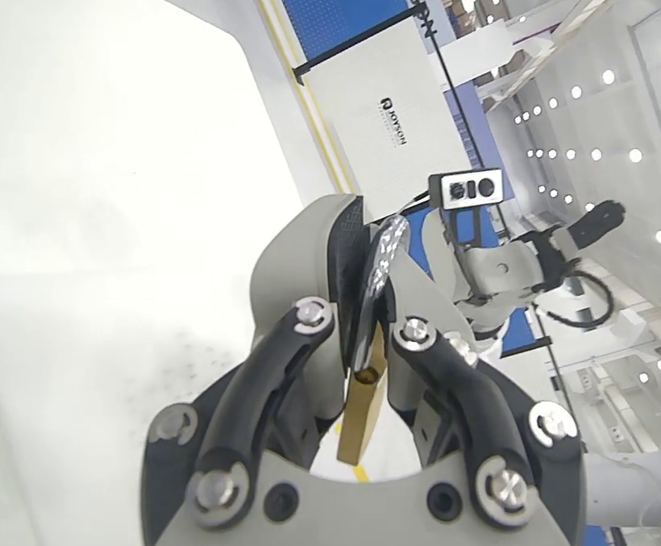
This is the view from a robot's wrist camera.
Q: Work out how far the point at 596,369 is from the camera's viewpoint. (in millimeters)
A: About 5529 mm.
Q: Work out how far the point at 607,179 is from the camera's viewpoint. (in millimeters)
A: About 5414 mm.
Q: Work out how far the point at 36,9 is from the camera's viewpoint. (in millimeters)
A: About 323 mm.
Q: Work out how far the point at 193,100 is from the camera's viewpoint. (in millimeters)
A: About 504 mm.
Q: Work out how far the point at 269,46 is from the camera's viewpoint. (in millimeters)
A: About 2780 mm.
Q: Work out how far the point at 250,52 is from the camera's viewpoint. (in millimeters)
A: About 2435 mm.
